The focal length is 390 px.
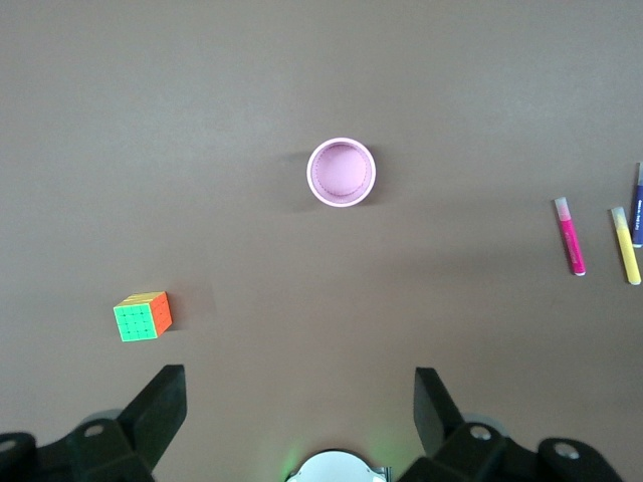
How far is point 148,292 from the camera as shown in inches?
25.92

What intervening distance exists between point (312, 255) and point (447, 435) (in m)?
0.524

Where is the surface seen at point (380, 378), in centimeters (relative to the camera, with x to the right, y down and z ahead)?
(9.7, 23.1, 67.5)

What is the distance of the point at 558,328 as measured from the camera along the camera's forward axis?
2.110ft

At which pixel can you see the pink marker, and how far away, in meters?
(570, 237), 0.603 meters

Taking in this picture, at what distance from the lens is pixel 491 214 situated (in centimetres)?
60.8

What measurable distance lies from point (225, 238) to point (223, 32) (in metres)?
0.309

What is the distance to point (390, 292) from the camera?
2.103 feet

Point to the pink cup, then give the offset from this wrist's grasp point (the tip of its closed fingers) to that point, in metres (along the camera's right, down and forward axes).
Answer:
[342,174], offset (0.038, -0.171, 0.434)

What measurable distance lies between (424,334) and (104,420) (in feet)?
1.963

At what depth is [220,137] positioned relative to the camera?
1.967 ft

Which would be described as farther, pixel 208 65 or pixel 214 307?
pixel 214 307

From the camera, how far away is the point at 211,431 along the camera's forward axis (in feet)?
2.335

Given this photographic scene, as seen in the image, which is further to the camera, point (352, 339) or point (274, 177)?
point (352, 339)

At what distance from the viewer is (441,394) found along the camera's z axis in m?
0.128

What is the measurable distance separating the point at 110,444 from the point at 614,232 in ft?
2.371

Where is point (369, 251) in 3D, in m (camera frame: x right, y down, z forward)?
(0.072, 0.010, 0.628)

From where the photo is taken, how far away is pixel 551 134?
57.9 cm
